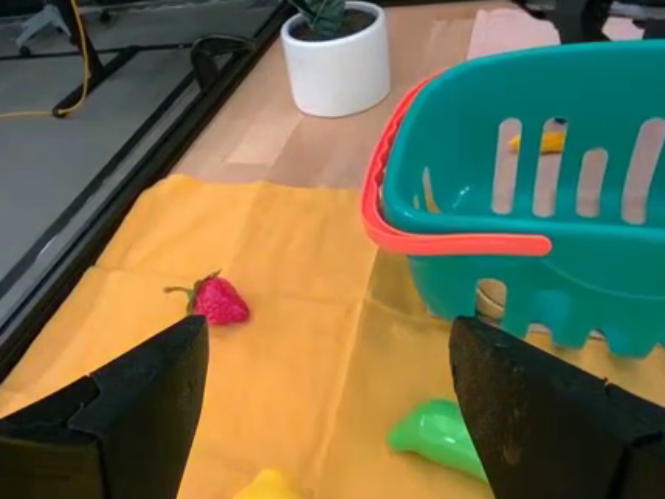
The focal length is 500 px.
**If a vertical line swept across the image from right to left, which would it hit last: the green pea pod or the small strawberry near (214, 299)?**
the small strawberry

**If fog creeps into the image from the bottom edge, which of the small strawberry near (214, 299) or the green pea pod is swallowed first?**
the green pea pod

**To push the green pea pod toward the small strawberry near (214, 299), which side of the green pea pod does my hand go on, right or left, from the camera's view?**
right

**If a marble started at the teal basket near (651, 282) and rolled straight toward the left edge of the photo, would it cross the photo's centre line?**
yes

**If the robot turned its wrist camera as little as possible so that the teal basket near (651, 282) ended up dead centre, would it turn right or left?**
right

